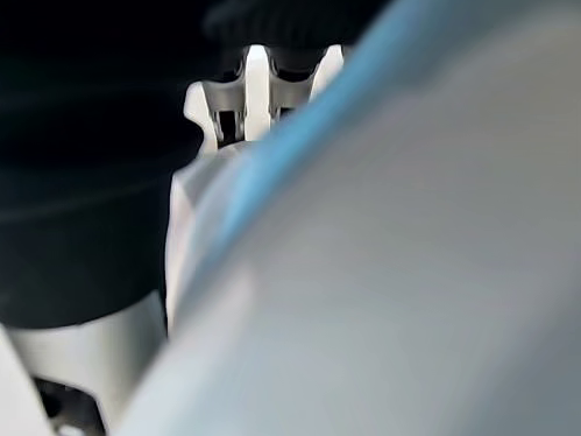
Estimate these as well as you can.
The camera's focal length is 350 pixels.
estimated depth of the spot at column 413, row 247: 7.7 cm.
deeper of the spot at column 232, row 29 and the spot at column 554, row 78: The spot at column 554, row 78.
the spot at column 206, row 283 camera range: 7.9 cm.
the spot at column 425, row 226 observed depth: 7.8 cm.
estimated 3D distance, the spot at column 232, row 29 to the spot at column 425, row 226: 5.4 cm.
the spot at column 281, row 395 camera distance: 6.9 cm.
camera-to-spot at column 503, row 378 distance: 6.9 cm.
